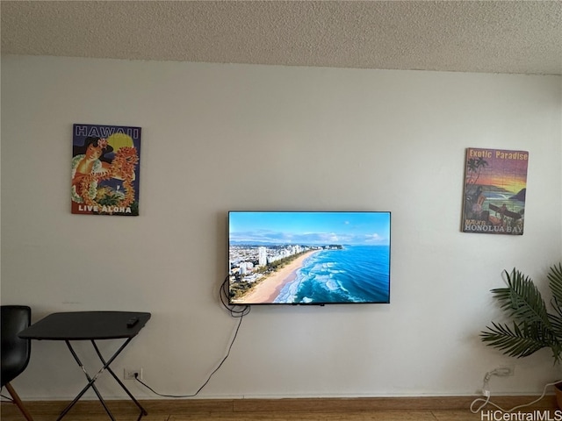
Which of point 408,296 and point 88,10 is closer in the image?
point 88,10

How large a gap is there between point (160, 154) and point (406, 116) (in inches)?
68.5

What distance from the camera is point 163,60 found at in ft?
7.95

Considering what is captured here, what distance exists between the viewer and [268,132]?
8.10 feet

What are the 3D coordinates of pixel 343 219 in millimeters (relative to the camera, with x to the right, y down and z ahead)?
(424, 62, 2396)

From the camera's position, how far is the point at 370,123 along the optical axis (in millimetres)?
2508

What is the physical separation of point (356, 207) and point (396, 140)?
55 centimetres

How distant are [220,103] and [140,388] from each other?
2.05m

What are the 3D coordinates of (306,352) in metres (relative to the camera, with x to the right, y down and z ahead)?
(0.18, 1.00, 2.51)

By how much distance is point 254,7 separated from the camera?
1.78m

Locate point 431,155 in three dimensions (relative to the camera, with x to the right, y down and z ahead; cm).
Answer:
(108, -39, 253)

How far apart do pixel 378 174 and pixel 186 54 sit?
1.54 metres

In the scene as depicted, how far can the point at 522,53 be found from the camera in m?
2.23

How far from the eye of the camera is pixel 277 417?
95.6 inches

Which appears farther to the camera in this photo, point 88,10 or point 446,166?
point 446,166

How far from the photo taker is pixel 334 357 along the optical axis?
253 centimetres

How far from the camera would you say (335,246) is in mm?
2381

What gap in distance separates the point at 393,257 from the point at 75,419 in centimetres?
241

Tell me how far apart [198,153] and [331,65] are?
110 cm

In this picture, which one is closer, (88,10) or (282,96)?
(88,10)

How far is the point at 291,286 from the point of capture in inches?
93.3
